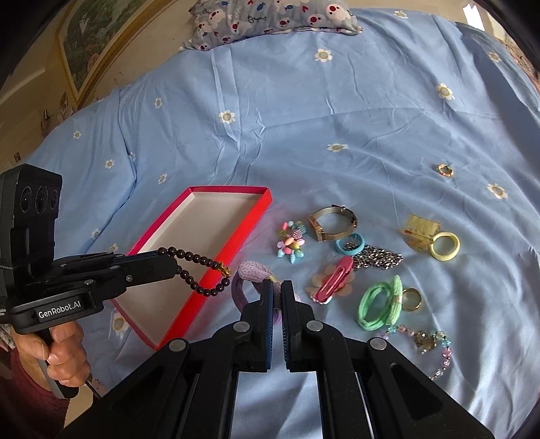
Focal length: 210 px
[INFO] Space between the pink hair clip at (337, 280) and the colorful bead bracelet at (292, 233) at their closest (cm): 4.6 cm
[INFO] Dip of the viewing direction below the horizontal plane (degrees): 38°
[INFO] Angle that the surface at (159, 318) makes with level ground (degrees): 3°
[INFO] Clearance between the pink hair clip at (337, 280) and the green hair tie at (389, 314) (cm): 3.0 cm
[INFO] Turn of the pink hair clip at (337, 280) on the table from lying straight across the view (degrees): 43°
